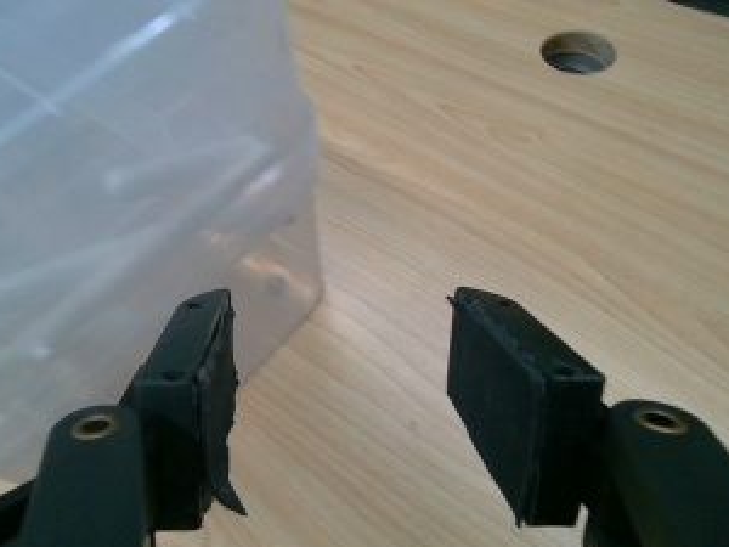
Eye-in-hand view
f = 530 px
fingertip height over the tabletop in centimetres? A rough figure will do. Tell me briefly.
I'd estimate 15cm.
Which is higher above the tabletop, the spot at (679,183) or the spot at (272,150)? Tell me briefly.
It's the spot at (272,150).
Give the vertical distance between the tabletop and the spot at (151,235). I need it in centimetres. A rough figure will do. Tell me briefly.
Its height is 12cm.
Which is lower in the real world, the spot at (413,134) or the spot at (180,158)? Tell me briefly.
The spot at (413,134) is lower.
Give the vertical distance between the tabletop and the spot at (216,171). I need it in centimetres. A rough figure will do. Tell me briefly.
Its height is 13cm.
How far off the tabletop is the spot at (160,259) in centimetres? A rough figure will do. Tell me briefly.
Its height is 11cm.
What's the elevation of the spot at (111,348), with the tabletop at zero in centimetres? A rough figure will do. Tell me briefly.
Its height is 10cm.
